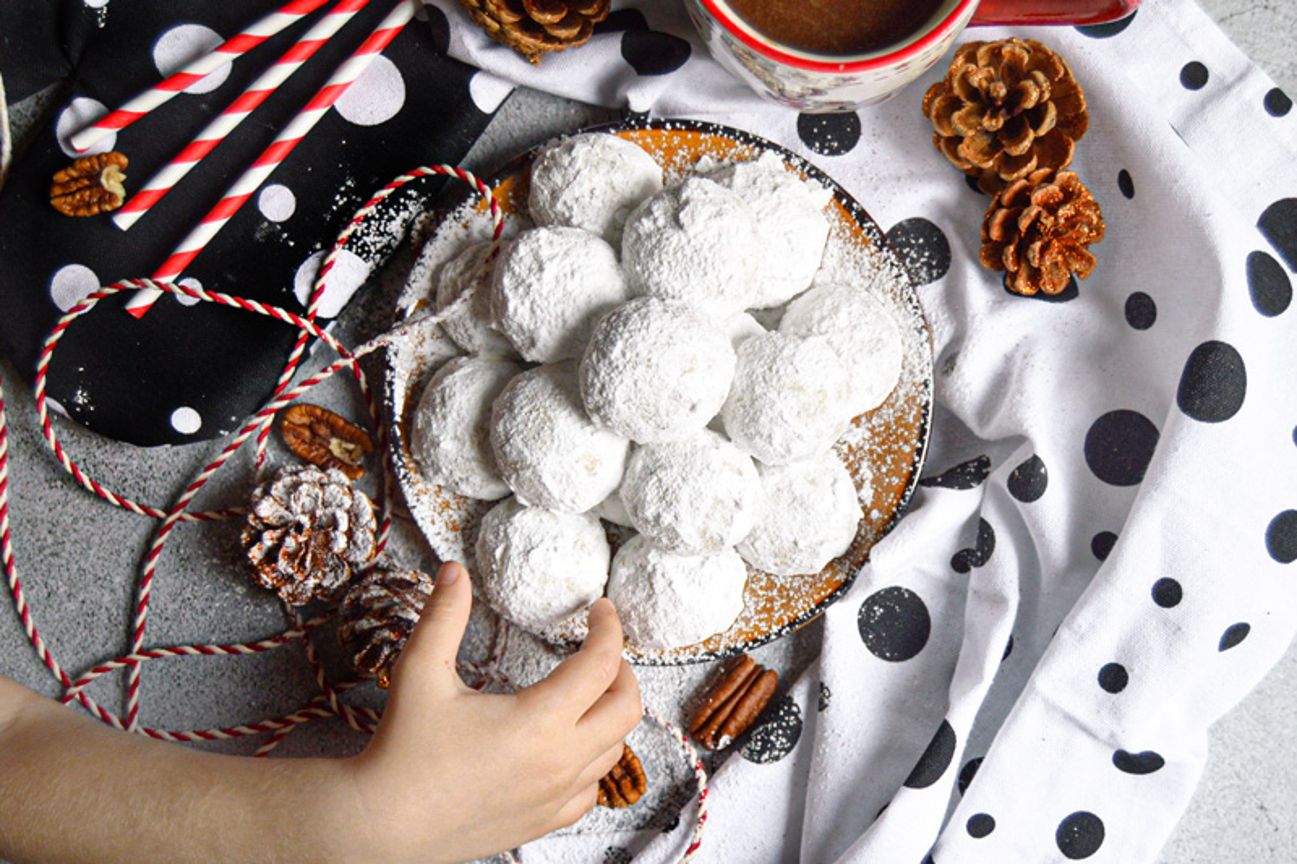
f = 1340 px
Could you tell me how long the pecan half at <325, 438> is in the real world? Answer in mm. 31mm.
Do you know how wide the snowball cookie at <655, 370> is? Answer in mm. 44mm.
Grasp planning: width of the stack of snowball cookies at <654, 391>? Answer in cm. 14.0cm.
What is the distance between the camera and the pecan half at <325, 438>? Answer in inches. 17.1in.
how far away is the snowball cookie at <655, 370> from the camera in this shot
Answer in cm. 36.4cm.
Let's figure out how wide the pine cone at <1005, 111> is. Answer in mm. 47mm.
